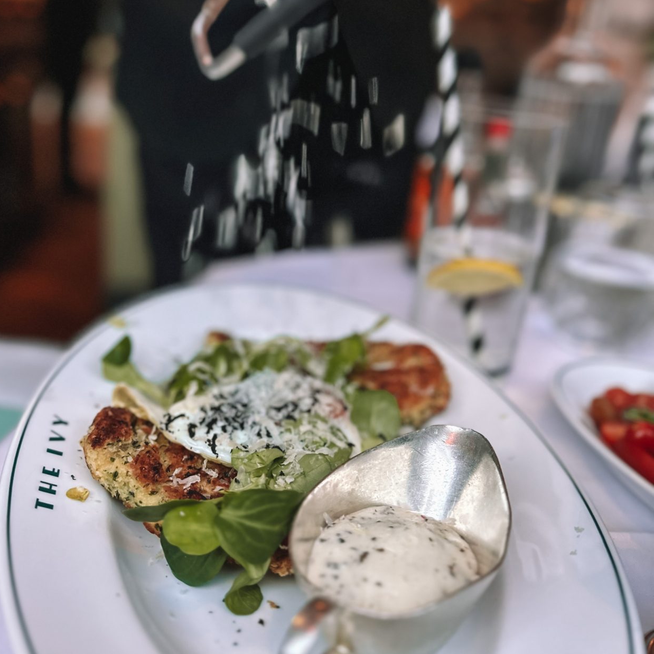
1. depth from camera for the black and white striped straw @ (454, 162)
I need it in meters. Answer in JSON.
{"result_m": 0.484}
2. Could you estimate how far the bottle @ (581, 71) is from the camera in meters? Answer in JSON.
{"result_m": 0.618}
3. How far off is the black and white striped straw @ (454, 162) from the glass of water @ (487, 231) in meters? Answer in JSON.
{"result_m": 0.066}
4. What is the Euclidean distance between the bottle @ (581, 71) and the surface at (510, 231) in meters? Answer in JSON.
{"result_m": 0.165}
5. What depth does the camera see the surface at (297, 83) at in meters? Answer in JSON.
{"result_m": 0.396}
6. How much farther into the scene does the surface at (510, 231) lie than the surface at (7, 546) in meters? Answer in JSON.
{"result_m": 0.230}
